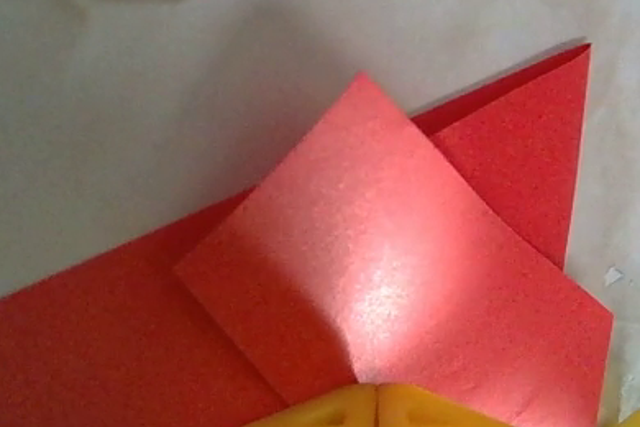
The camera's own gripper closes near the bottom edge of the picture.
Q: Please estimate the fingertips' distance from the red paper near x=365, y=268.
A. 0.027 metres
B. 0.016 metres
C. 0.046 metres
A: A.
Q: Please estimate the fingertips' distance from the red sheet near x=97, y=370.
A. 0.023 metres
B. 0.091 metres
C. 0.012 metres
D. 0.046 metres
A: D.
